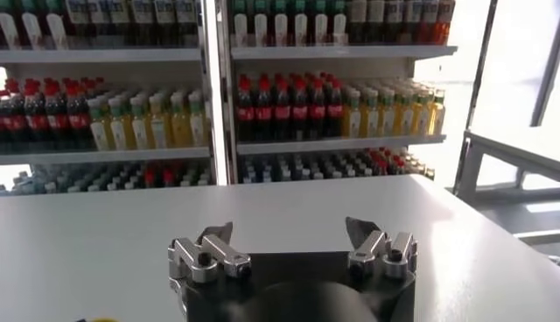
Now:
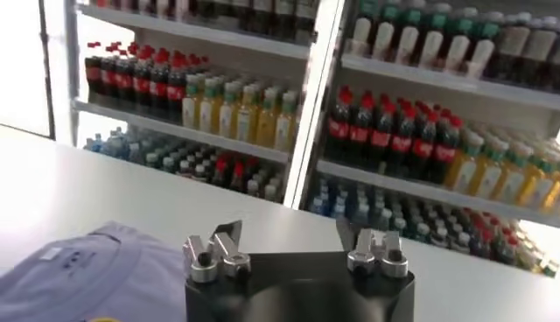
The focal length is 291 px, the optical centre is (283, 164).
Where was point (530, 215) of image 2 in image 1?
[410, 140]
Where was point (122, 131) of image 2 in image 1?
[29, 175]
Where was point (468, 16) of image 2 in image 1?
out of view
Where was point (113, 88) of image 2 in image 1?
[4, 133]
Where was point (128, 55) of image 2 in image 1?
[10, 94]
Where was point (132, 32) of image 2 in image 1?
[4, 69]
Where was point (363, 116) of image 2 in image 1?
[264, 97]
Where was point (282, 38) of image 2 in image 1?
[171, 45]
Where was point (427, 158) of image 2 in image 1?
[323, 118]
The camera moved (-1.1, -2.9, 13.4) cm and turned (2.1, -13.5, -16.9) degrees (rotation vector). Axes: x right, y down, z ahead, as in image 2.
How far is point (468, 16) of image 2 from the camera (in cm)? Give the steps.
In image 1: out of view, so can't triangulate
Depth ≈ 87.2 cm
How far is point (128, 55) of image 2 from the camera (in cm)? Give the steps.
In image 1: (10, 94)
Lens distortion: small
With the camera's turn undone = (10, 94) rotated by (-2.1, 13.5, 16.9) degrees = (142, 60)
Parallax in x = 142 - 128 = 14 px
Pixels from centre = 142 - 283 = -141 px
Depth = (focal length · move right - pixels from centre · move ahead) / parallax = (291 · (-1.1) - (-141) · 13.4) / 14 = (-320.1 - (-1889.4)) / 14 = 1569.3 / 14 = 112.1 cm
